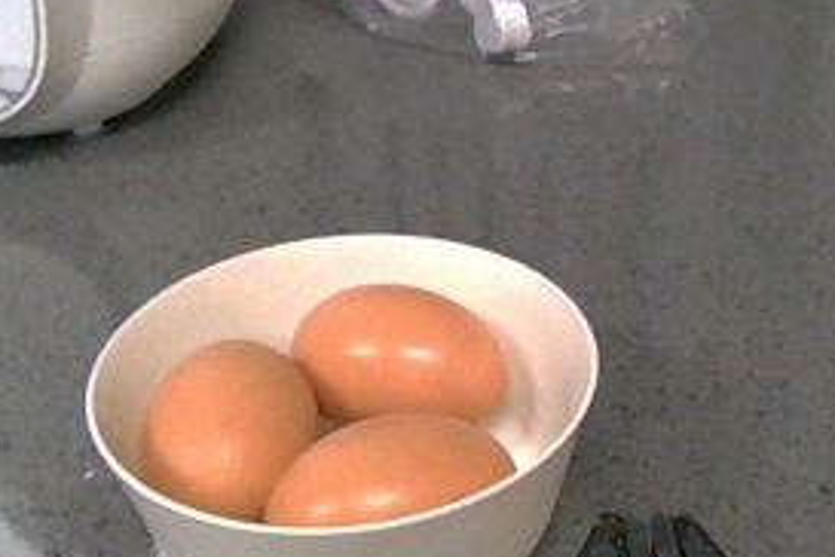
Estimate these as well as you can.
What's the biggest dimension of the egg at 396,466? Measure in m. 0.050 m.
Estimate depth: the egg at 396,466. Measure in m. 0.257 m.
